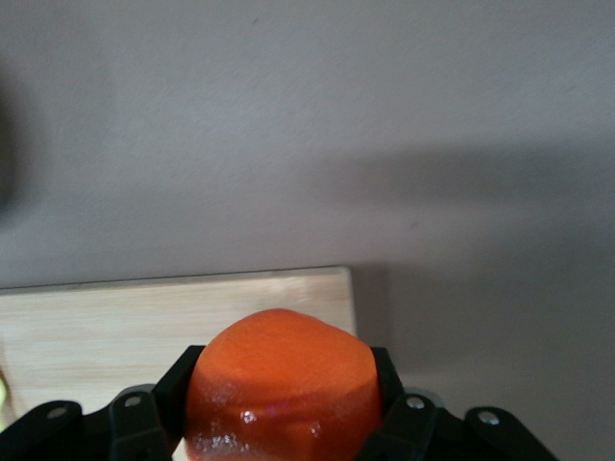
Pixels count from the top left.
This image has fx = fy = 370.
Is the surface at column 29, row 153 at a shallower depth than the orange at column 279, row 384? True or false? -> False.
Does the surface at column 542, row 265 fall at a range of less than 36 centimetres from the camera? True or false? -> True.
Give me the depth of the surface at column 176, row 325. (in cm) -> Looks like 24.0 centimetres.
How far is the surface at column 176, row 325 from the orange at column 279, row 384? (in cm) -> My estimate is 15.2 centimetres.
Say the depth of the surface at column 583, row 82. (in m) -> Looks like 0.193 metres.
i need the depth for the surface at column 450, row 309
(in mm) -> 231 millimetres.
